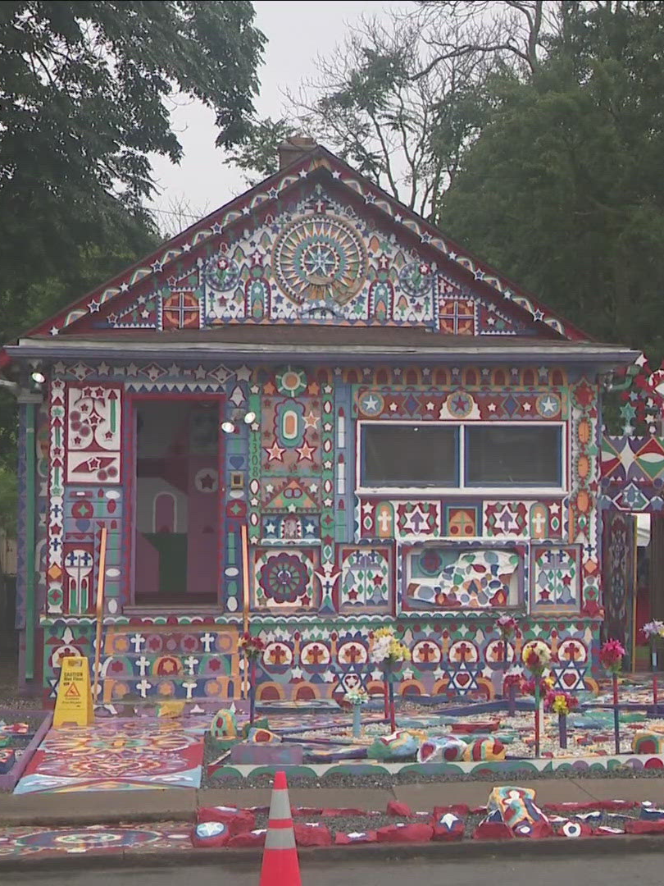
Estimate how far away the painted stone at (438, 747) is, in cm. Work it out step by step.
Edge pixels: (417, 751), (467, 749)
Real size ≈ 38.1 cm
Apparent size = sqrt((467 - 417)^2 + (751 - 749)^2) = 50 px
Focal length ≈ 1580 px
Depth = focal length * real size / apparent size = 1580 * 38.1 / 50 = 1204.0 cm
